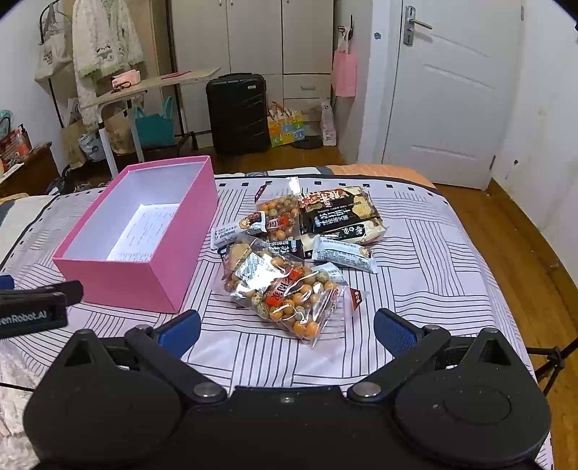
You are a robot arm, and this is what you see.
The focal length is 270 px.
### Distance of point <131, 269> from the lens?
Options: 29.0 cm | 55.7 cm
29.0 cm

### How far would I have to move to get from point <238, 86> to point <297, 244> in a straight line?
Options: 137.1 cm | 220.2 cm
137.1 cm

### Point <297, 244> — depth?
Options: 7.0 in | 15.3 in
15.3 in

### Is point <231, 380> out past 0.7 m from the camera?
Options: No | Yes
No

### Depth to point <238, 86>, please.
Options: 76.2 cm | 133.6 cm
133.6 cm

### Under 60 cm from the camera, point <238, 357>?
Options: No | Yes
Yes

